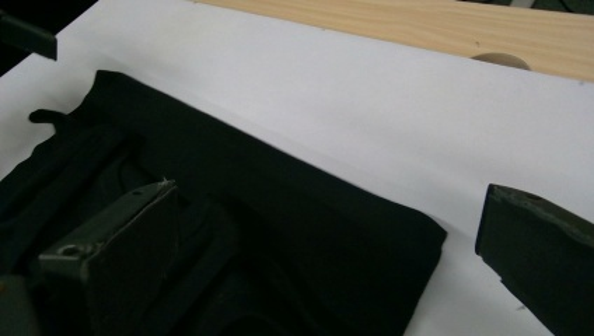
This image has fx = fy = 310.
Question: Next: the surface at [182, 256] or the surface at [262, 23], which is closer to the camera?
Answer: It looks like the surface at [182, 256] is nearer.

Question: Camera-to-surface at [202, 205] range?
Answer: Depth: 213 millimetres.

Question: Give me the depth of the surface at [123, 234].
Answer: The surface at [123, 234] sits about 64 millimetres away.

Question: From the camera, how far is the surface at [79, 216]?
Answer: About 237 millimetres from the camera.

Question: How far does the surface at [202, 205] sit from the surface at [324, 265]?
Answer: About 96 millimetres, straight-line.

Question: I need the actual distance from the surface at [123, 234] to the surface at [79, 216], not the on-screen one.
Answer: About 221 millimetres apart.

